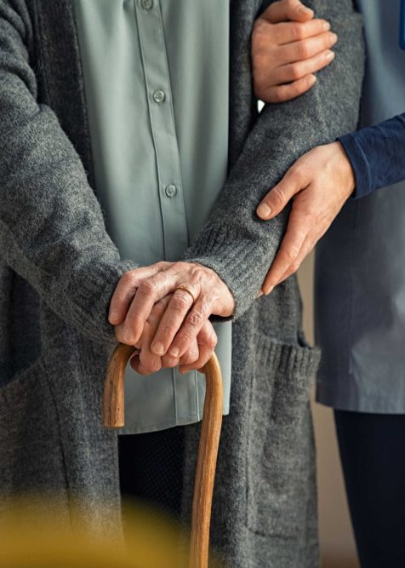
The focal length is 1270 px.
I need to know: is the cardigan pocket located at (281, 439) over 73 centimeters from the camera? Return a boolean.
True

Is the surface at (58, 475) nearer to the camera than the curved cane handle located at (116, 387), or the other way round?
The curved cane handle located at (116, 387)

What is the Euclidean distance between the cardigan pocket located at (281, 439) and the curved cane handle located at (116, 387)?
34 centimeters

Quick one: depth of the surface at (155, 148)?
135 centimeters

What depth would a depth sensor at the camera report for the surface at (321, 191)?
132 centimeters

